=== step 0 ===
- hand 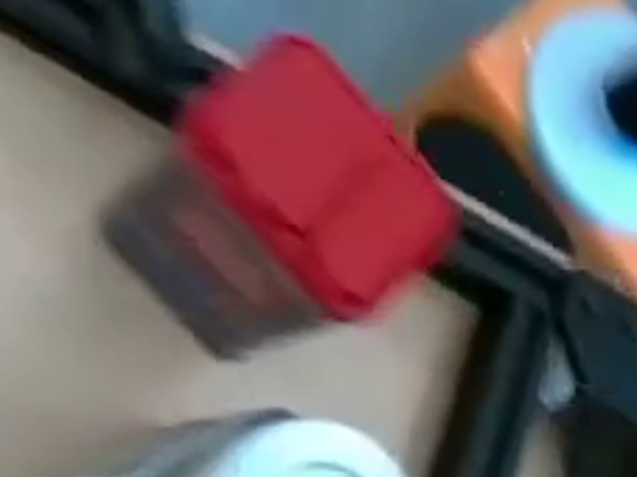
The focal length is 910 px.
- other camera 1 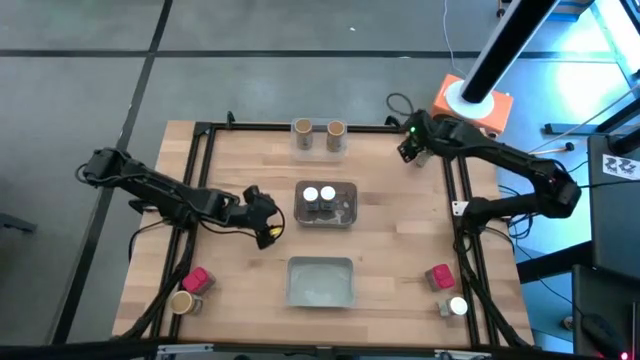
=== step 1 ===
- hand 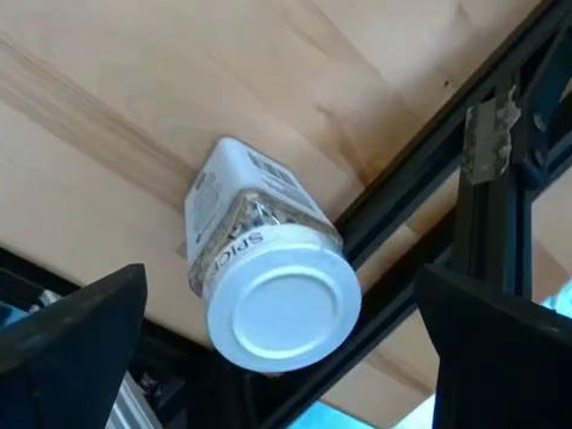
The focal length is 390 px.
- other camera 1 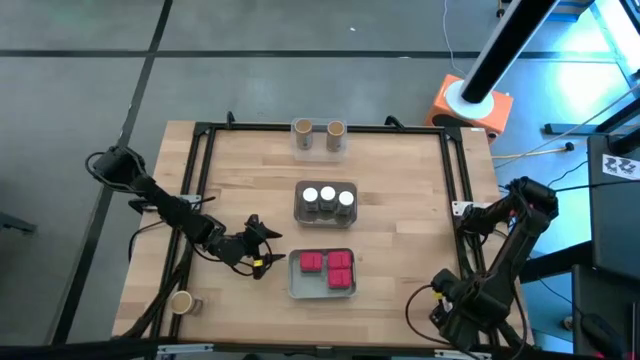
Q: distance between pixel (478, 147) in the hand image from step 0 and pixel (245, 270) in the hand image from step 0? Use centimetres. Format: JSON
{"answer_cm": 107.0}

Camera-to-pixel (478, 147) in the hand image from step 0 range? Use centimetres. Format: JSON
{"answer_cm": 127.2}

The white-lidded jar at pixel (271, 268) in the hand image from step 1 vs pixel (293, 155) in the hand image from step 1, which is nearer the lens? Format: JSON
{"answer": "white-lidded jar at pixel (271, 268) in the hand image from step 1"}

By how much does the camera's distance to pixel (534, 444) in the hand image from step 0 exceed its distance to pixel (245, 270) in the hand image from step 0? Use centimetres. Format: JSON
{"answer_cm": 9.4}

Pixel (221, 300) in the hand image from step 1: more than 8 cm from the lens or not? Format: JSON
{"answer": true}

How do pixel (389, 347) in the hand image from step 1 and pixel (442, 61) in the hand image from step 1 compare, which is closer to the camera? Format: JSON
{"answer": "pixel (442, 61) in the hand image from step 1"}

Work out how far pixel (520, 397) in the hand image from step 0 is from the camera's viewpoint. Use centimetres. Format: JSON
{"answer_cm": 31.3}

